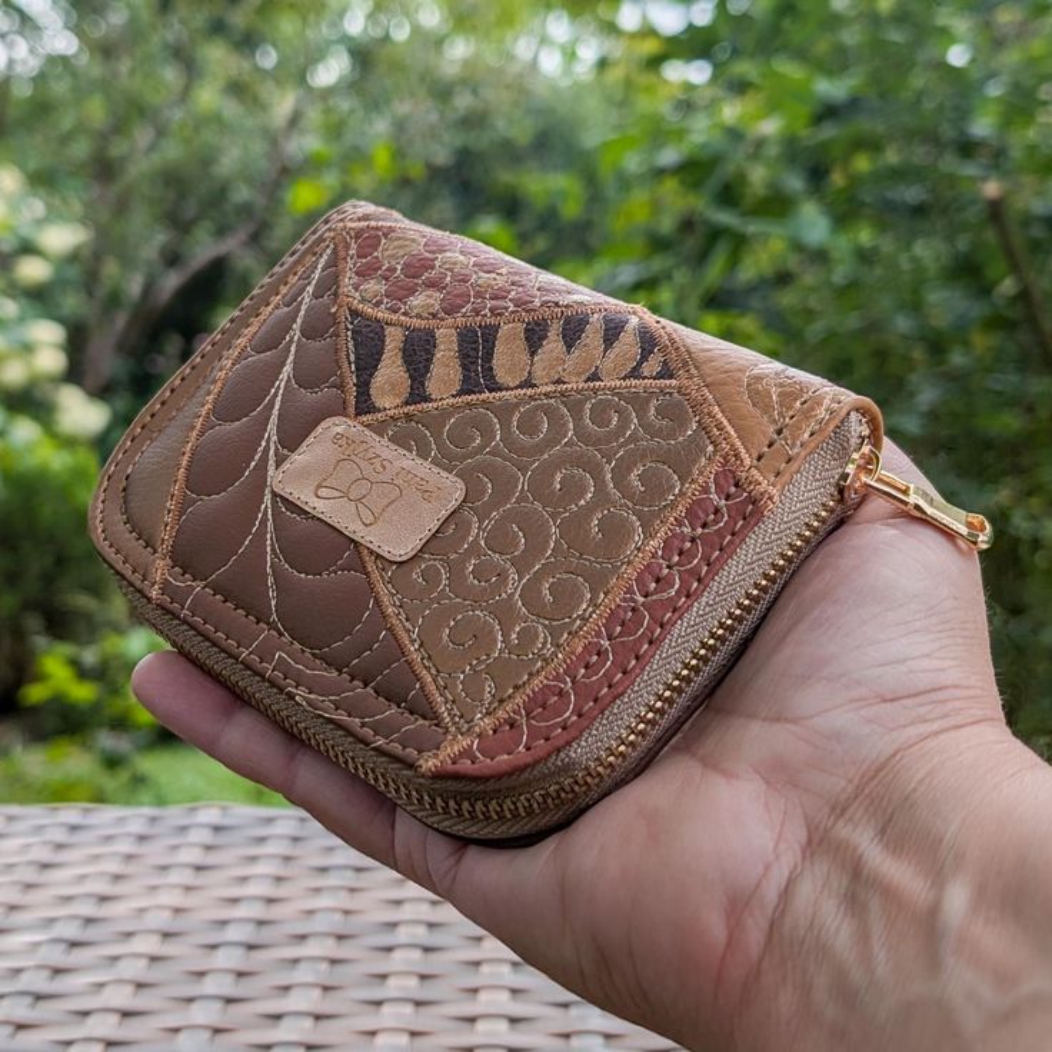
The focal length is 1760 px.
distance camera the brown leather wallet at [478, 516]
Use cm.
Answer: 25.4 cm
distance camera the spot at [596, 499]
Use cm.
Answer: 24.9 cm
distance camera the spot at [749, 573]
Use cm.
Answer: 24.8 cm
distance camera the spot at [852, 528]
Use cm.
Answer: 26.6 cm
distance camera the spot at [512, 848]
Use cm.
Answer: 25.4 cm
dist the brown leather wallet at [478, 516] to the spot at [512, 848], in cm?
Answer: 4.8 cm
